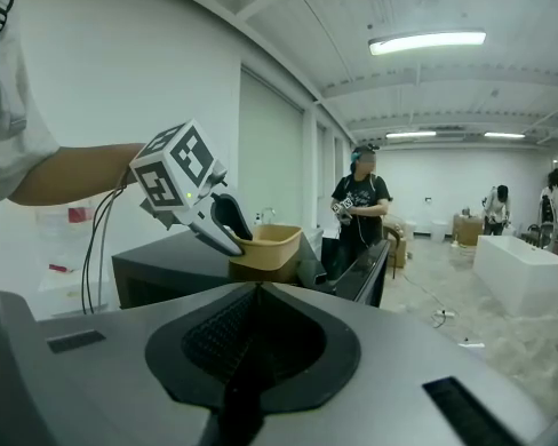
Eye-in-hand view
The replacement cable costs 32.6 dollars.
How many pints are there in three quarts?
There are six pints in three quarts.
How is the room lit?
It is brightly lit by long white light fixtures on the ceiling.
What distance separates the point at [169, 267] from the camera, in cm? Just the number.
23.9
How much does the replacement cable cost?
The replacement cable costs 32.6 dollars.
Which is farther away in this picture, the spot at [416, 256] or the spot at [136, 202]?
spot at [416, 256]
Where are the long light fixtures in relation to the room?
On the ceiling
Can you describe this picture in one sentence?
In a bright white room, a hand-held gripper with a marker-covered cube reaches toward a tan container on a dark surface, while a person in a black shirt stands further back and others are in the distance.
